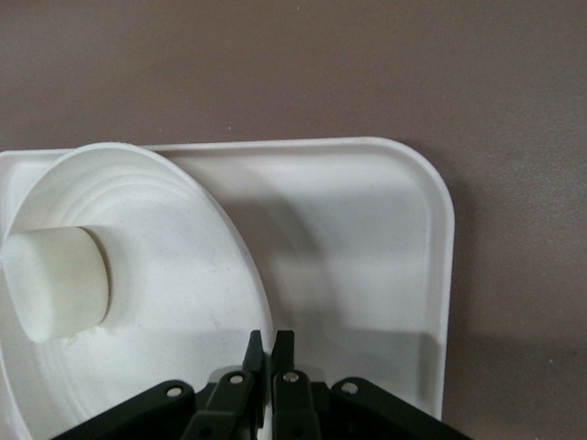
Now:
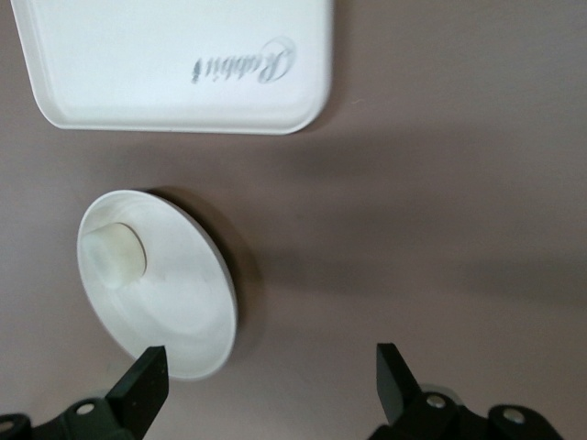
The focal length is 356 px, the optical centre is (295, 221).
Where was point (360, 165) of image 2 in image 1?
out of view
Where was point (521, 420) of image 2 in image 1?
on the gripper
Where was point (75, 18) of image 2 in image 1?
[57, 352]
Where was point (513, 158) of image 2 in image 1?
out of view
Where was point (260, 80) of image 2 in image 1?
out of view
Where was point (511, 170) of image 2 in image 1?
out of view
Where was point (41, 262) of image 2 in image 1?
out of view
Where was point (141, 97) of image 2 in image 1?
out of view
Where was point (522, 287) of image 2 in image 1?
out of view
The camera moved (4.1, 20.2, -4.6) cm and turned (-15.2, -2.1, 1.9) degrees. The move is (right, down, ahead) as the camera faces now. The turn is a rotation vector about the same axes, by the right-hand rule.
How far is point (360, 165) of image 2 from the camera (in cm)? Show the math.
In image 1: out of view, so can't triangulate
Depth ≈ 24.5 cm
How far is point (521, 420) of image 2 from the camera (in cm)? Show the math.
In image 1: it moves with the camera, so can't triangulate
Depth ≈ 9.2 cm
